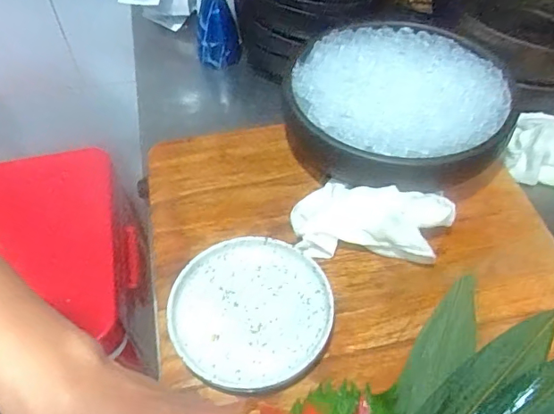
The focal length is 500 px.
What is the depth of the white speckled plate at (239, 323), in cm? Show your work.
Edge pixels: (166, 314), (334, 314)
True size: about 14.4 cm
Apparent size = 334 - 166 = 168 px
Distance from the camera = focal length * true size / apparent size = 500 * 14.4 / 168 = 42.9 cm
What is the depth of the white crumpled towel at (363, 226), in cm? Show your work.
Edge pixels: (290, 213), (454, 221)
True size: about 15.5 cm
Apparent size = sqrt((454 - 290)^2 + (221 - 213)^2) = 164 px
Distance from the camera = focal length * true size / apparent size = 500 * 15.5 / 164 = 47.3 cm
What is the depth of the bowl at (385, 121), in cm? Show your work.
Edge pixels: (284, 106), (517, 106)
True size: about 25.3 cm
Apparent size = 517 - 284 = 233 px
Distance from the camera = focal length * true size / apparent size = 500 * 25.3 / 233 = 54.3 cm
